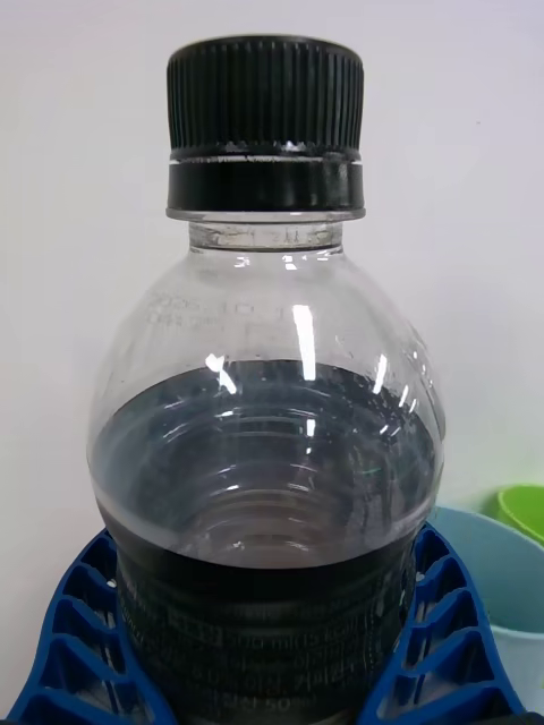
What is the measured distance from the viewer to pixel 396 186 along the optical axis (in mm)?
357

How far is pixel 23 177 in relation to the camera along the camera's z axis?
276 millimetres

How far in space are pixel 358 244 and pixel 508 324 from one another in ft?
0.617

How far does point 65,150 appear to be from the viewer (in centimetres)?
28.0

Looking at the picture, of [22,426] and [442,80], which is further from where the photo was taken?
[442,80]

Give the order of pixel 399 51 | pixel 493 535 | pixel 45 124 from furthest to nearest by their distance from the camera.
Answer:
pixel 493 535, pixel 399 51, pixel 45 124

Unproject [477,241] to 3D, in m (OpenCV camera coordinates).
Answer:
(0.185, -0.110, 0.395)

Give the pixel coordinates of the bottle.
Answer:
(266, 431)

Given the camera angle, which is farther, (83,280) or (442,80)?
(442,80)

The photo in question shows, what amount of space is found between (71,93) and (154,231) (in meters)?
0.094

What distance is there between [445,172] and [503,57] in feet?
0.329

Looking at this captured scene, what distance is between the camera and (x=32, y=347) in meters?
0.292

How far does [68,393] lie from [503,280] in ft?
1.276

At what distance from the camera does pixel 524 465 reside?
1.645 feet

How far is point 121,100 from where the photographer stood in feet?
0.931

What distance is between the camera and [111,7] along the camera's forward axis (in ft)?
0.895

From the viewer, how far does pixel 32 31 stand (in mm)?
263

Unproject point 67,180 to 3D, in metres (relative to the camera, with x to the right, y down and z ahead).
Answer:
(-0.130, -0.118, 0.284)
